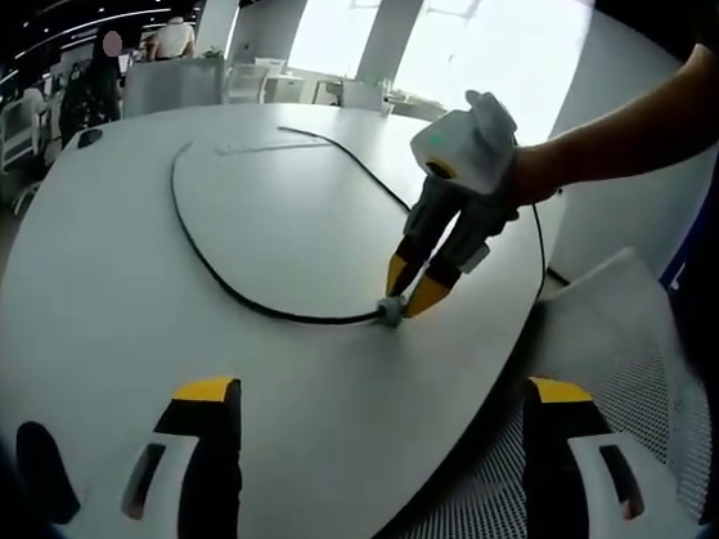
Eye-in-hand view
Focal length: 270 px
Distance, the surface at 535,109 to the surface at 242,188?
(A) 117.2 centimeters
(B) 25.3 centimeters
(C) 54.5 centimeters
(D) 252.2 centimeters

(D)

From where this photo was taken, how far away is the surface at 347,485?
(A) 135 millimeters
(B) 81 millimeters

(A)

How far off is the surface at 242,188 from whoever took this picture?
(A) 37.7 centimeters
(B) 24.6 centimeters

(A)

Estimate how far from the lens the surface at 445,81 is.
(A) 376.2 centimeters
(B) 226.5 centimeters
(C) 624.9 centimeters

(B)

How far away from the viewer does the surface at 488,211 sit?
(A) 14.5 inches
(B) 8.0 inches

(B)

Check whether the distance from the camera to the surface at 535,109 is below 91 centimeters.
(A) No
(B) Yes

(A)

